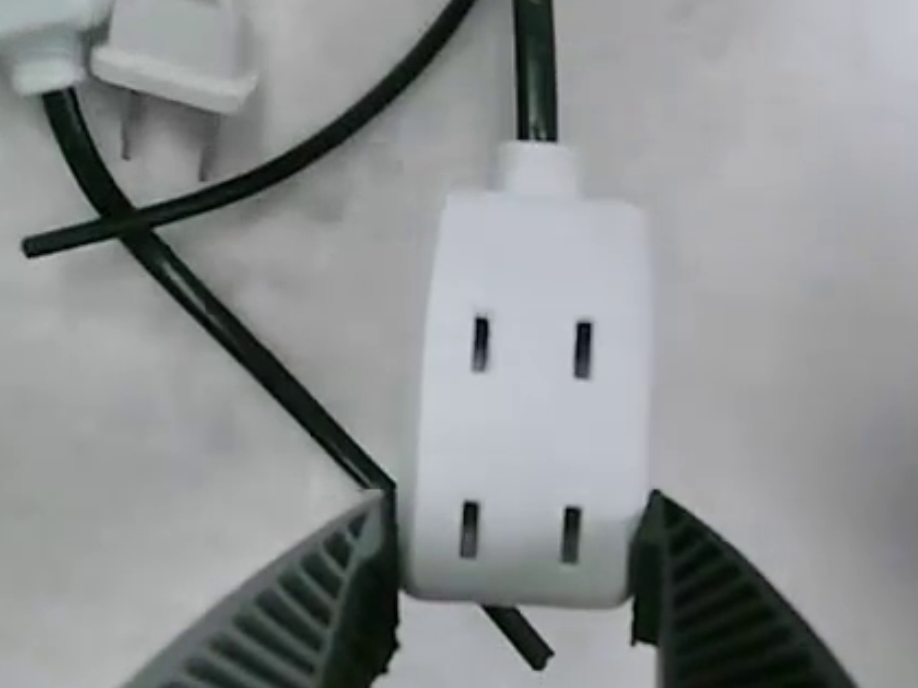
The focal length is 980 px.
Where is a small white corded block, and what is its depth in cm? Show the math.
Pixel: (532, 481)
Endpoints: (514, 603), (568, 150)
Span in pixels = sqrt((568 - 514)^2 + (603 - 150)^2) = 456 px
True span: about 5.5 cm
Depth = focal length * true span / span in pixels = 980 * 5.5 / 456 = 11.8 cm
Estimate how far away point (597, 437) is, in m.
0.115
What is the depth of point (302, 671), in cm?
9.5
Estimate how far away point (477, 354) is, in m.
0.116
